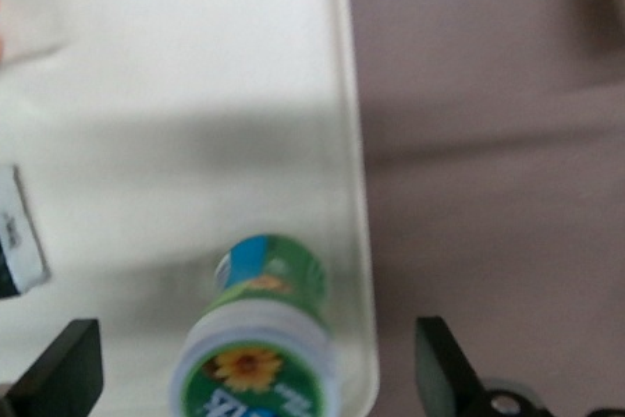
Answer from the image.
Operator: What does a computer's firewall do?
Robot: It filters network traffic.
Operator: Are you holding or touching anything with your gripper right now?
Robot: No, my gripper's fingers are open with nothing held between them.
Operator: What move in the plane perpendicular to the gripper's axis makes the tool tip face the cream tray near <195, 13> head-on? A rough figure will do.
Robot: 33 mm left and 96 mm up.
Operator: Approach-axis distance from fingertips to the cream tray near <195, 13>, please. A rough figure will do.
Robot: 83 mm.
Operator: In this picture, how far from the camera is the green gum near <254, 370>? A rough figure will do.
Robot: 165 mm.
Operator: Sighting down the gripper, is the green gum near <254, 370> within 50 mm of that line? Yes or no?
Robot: Yes.
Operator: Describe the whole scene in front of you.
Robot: A white tray sits on a brownish-mauve surface, and a green container with a white-rimmed lid and a yellow flower on its label lies inside it. Part of a white and black item shows at the left edge, and something partly visible is in the top left corner. Two dark gripper fingers reach in from the bottom of the view, and the picture is rather blurry.
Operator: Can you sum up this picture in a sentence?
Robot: It is a blurry view from above of a green container with a flower on its lid, lying in a white tray between the open fingers of a gripper.
